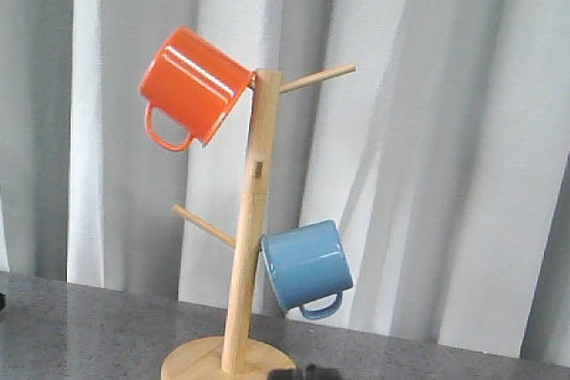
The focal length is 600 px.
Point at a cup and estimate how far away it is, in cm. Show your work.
Pixel: (304, 258)
Endpoints: (272, 283), (345, 261)
Size in the image = sqrt((345 - 272)^2 + (283 - 261)^2) = 76 px
True size: about 6.7 cm
Distance from the camera = focal length * true size / size in the image = 600 * 6.7 / 76 = 52.9 cm
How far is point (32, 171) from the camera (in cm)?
70.8
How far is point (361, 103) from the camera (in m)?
0.616
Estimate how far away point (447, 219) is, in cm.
68.8
